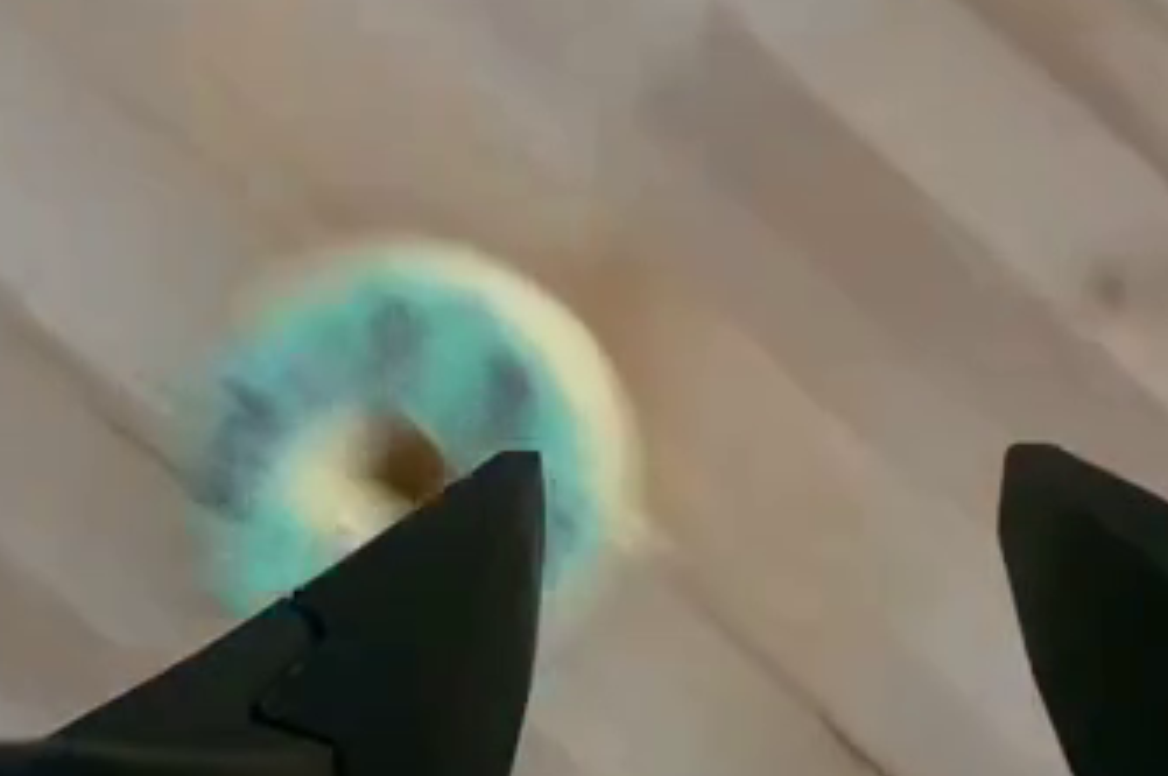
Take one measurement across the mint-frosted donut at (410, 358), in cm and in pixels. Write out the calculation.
Actual size ≈ 7.5 cm
Edge pixels: (200, 429), (626, 424)
Size in the image = sqrt((626 - 200)^2 + (429 - 424)^2) = 426 px
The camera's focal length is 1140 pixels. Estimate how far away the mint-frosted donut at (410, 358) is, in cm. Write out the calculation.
Distance from the camera = focal length * actual size / size in the image = 1140 * 7.5 / 426 = 20.1 cm
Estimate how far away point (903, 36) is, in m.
0.215
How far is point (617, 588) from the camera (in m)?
0.232
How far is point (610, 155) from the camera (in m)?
0.219
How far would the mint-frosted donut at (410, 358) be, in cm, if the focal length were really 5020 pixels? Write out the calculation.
Distance from the camera = focal length * actual size / size in the image = 5020 * 7.5 / 426 = 88.4 cm
